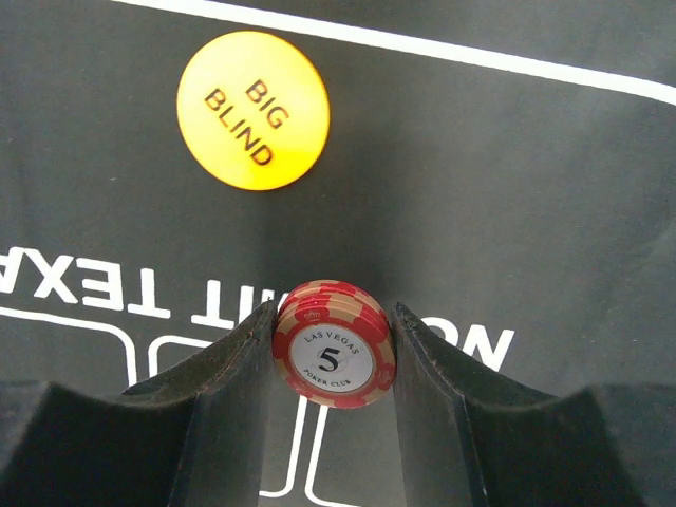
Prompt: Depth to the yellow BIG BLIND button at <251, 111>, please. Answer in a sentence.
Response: The yellow BIG BLIND button at <251, 111> sits about 13.4 centimetres away.

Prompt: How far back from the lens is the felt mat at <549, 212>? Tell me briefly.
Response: 14.5 centimetres.

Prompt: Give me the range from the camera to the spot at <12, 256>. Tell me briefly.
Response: Around 16.5 centimetres.

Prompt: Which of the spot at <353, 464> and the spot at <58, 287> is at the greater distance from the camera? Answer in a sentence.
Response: The spot at <353, 464> lies farther out.

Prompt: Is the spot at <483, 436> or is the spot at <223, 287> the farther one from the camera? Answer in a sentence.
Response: It's the spot at <223, 287>.

